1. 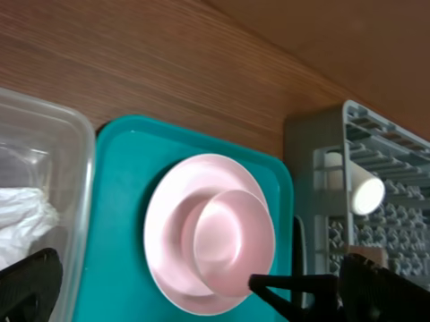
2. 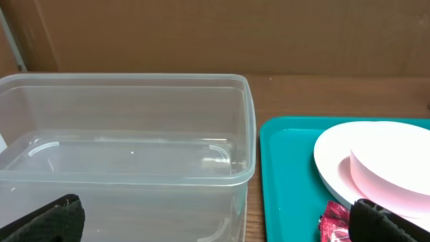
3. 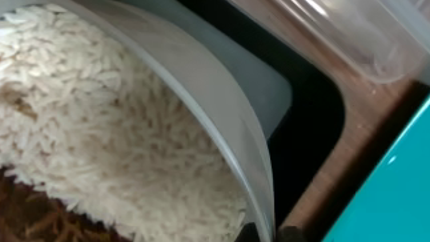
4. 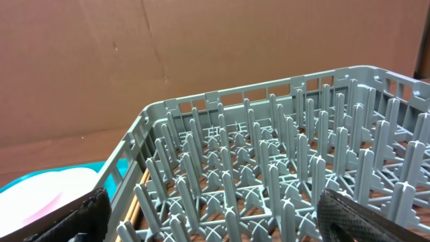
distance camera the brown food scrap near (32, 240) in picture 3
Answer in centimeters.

around 11.9 centimetres

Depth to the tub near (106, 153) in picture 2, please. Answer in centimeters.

around 38.5 centimetres

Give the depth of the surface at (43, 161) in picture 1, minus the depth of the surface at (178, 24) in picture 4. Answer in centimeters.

-26.8 centimetres

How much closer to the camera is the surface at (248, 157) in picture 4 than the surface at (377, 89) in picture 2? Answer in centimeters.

15.6 centimetres

